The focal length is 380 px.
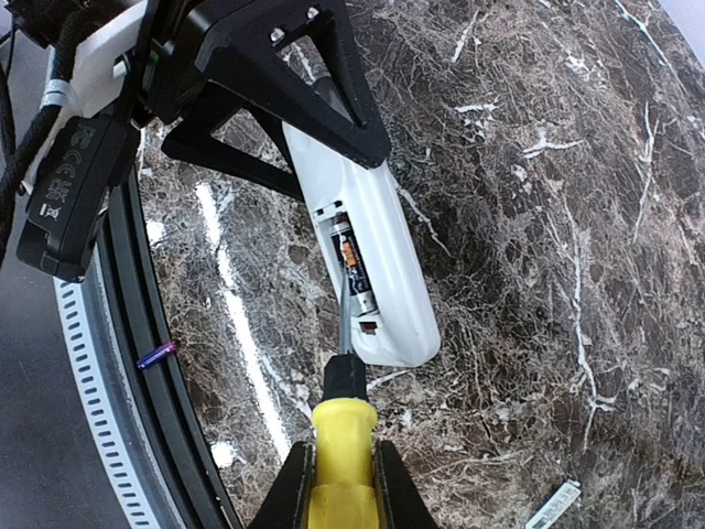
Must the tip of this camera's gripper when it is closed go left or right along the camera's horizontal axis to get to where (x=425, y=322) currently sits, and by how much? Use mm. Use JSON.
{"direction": "right", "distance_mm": 34}

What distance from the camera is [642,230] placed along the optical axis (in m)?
0.280

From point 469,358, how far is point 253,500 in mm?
219

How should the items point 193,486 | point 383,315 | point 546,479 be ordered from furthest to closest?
point 193,486
point 546,479
point 383,315

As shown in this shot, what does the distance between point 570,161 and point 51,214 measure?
367 millimetres

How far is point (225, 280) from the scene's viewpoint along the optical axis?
0.302 metres

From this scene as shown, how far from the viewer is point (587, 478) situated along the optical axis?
0.258 m

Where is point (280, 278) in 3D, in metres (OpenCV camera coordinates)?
(-0.049, 0.010, 0.299)

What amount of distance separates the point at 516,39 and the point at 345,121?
311 mm

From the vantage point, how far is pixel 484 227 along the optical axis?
292 millimetres

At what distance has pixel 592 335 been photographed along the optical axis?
27.4 centimetres

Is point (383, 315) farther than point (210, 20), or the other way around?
point (383, 315)

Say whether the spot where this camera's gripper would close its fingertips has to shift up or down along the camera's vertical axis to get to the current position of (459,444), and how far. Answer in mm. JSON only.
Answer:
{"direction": "down", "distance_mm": 93}

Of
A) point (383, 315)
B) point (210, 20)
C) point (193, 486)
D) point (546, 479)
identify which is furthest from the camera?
point (193, 486)

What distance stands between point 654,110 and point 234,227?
0.456m

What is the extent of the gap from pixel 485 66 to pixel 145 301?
383mm

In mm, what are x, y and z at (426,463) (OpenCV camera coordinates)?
(69, 160, 273)

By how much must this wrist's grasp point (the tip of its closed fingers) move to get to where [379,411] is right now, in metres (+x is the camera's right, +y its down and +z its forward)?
(0.029, 0.063, 0.187)

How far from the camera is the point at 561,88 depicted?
0.990 ft

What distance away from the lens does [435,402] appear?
0.914ft

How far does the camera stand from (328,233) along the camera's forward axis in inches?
6.70

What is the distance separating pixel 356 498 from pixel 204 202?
0.293 metres

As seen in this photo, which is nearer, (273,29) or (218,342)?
(273,29)

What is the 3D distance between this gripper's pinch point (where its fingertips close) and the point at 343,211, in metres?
0.096

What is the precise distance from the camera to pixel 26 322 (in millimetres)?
310

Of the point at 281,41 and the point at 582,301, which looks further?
the point at 582,301

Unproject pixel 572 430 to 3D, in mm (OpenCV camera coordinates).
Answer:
(200, 143, 266)
